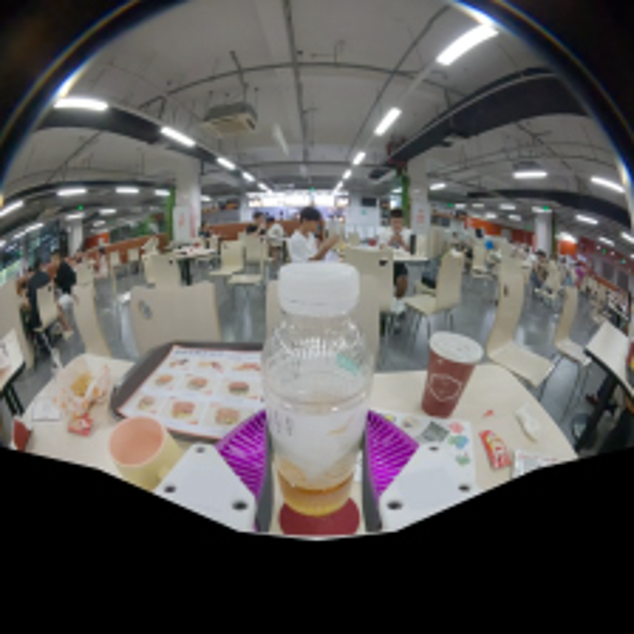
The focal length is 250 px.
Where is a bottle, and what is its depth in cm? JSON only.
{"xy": [318, 366], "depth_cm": 9.6}
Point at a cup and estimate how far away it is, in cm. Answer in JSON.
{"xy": [451, 358], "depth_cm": 30.3}
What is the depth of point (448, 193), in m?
6.41
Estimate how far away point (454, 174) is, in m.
5.57
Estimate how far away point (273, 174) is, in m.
6.95
